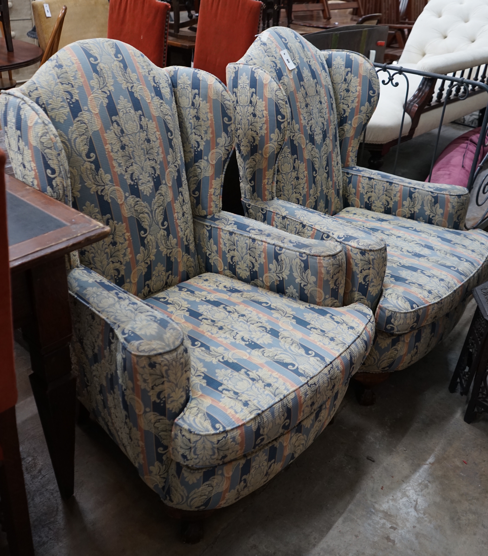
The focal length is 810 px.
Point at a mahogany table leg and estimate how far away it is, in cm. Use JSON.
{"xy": [54, 366], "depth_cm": 184.4}
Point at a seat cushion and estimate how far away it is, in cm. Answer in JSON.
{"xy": [256, 363], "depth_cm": 195.7}
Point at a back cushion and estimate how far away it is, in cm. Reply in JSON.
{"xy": [122, 159], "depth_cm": 205.5}
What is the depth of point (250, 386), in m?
1.884
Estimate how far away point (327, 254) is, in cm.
214.7
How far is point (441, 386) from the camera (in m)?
2.613
